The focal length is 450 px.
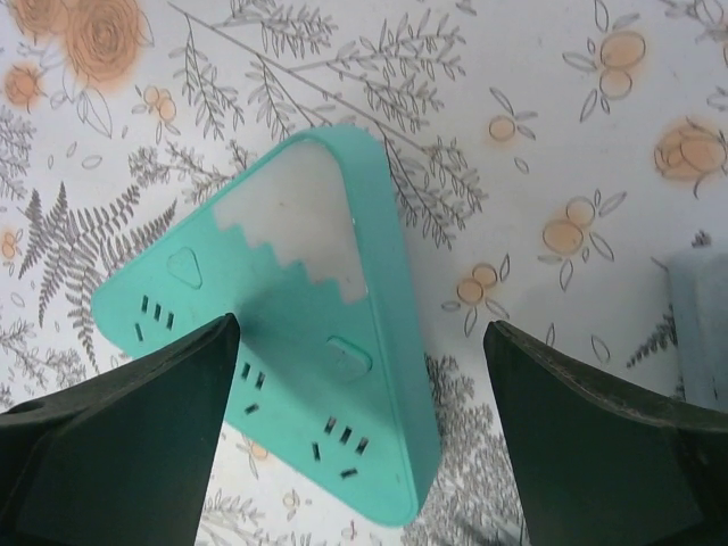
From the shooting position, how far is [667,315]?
147 millimetres

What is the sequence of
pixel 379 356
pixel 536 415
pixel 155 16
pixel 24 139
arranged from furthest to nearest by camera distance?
1. pixel 24 139
2. pixel 155 16
3. pixel 379 356
4. pixel 536 415

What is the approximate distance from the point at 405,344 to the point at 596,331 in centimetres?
6.9

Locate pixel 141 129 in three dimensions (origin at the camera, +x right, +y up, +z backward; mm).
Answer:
(-102, 64, -201)

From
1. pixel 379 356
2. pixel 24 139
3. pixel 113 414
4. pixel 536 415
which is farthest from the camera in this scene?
pixel 24 139

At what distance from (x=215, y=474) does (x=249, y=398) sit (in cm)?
8.0

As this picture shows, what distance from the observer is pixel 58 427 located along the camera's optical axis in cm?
6.4

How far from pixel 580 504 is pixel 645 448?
0.027 m

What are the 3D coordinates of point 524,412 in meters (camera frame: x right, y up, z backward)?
(0.040, -0.035, -0.112)

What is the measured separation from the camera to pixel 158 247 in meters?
0.156

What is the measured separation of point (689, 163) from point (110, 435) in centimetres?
17.1

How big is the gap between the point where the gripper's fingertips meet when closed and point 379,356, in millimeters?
16

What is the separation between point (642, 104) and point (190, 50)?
174mm

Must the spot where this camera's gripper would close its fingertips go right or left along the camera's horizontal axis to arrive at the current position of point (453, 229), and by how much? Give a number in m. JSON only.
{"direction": "right", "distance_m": 0.034}

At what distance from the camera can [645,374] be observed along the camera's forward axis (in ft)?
0.497

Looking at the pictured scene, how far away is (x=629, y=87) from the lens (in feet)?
0.466

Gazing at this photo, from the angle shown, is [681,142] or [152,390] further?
[681,142]

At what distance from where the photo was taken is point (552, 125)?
15.0cm

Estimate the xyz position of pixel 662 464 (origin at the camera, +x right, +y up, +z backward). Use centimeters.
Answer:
(4.0, -2.6, -6.0)

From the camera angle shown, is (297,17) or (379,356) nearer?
(379,356)

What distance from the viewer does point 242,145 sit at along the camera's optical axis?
186 millimetres

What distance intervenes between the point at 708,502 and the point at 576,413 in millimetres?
28

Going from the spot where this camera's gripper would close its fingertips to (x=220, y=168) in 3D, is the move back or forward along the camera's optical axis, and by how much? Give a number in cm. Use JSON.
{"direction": "forward", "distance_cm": 4.2}

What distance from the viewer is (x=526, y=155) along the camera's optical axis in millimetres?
154

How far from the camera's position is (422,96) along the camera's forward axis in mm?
162

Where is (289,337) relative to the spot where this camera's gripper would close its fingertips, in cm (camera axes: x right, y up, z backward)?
(-2.3, -0.2, 0.4)

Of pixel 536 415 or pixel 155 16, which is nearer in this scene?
pixel 536 415
